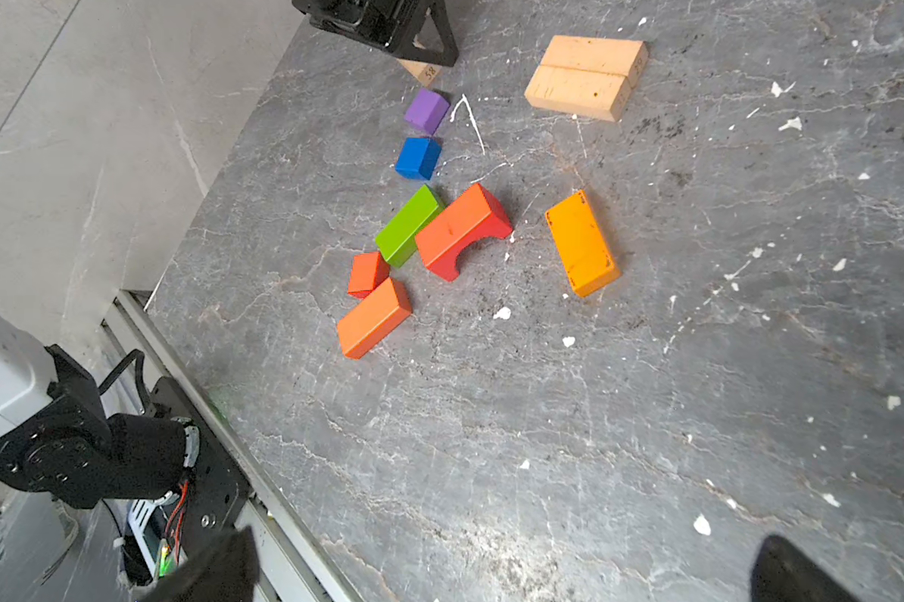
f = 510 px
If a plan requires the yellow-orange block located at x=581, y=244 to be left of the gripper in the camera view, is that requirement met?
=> no
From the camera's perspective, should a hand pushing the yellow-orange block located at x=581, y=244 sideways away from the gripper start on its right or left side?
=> left
